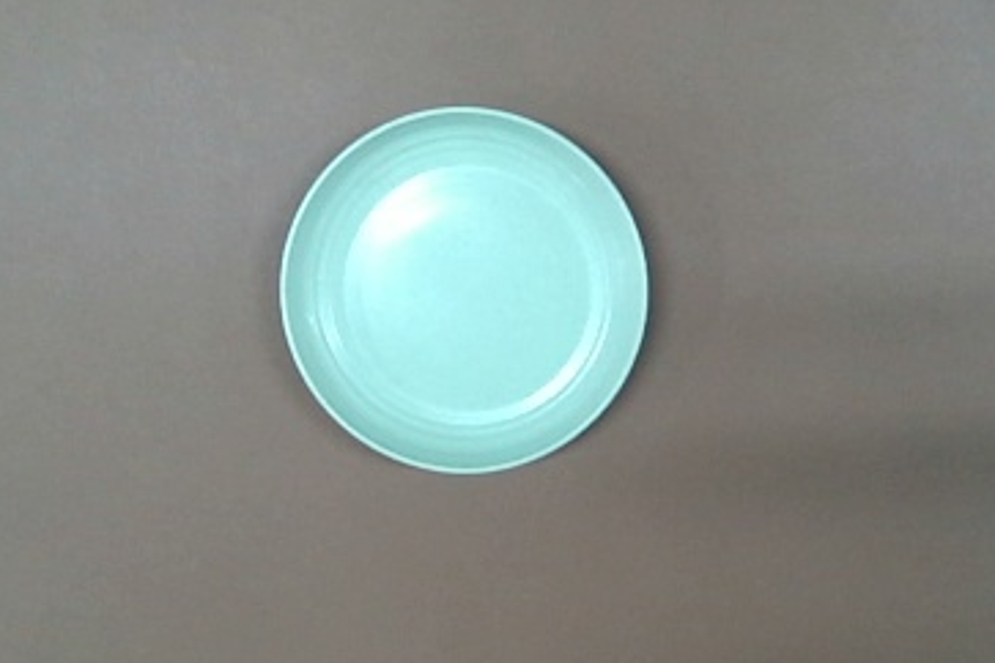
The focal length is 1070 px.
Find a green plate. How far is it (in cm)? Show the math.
Location: (461, 258)
Edge pixels: (335, 160), (592, 418)
Size in the image = sqrt((592 - 335)**2 + (418 - 160)**2) = 364 px
Actual size ~ 19.9 cm
Depth = focal length * actual size / size in the image = 1070 * 19.9 / 364 = 58.5 cm
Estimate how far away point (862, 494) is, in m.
0.62
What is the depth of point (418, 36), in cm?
58.8
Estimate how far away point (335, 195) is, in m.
0.59
